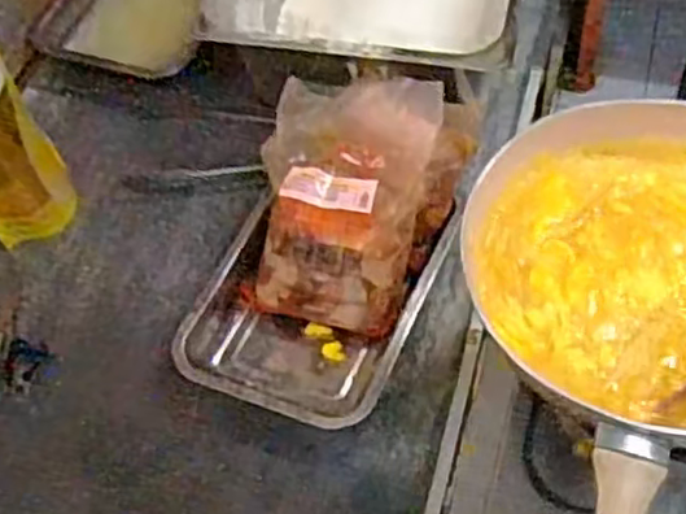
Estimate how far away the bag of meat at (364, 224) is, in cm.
84.9
